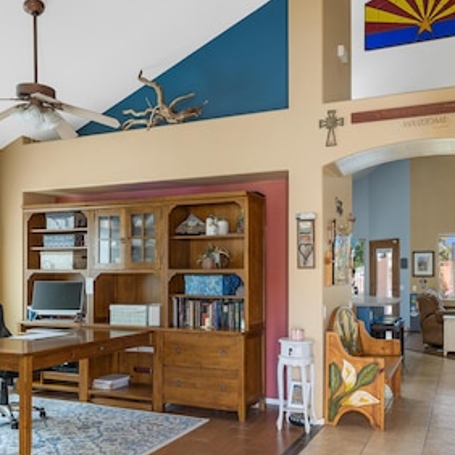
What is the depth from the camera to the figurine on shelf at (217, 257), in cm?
484.0
